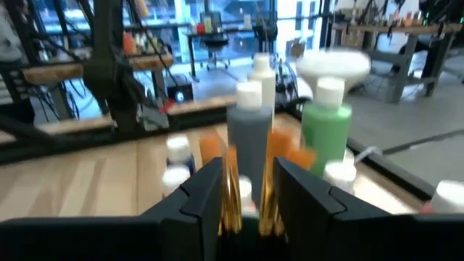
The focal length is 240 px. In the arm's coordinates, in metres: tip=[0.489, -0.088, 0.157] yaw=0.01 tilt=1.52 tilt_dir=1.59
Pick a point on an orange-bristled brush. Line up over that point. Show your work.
Orange-bristled brush: at (279, 138)
Spot straight below the gripper: (256, 219)
Error right in the picture: about 0.015 m
Error up in the picture: about 0.018 m
Picture right, in the arm's axes = (cos(yaw), sin(yaw)) = (cos(0.01), sin(0.01)) = (1.000, 0.010)
Picture up, in the arm's axes = (-sin(yaw), cos(yaw)) = (-0.010, 1.000)
Move = error right * picture right + error up * picture up = 0.015 * (1.000, 0.010) + 0.018 * (-0.010, 1.000) = (0.015, 0.018) m
New position = tip + move = (0.489, -0.088) + (0.015, 0.018) = (0.504, -0.070) m
Length of the move = sqrt(0.015^2 + 0.018^2) = 0.023 m
Lined up before moving (within 0.02 m)? 0.023 >= 0.02, so no
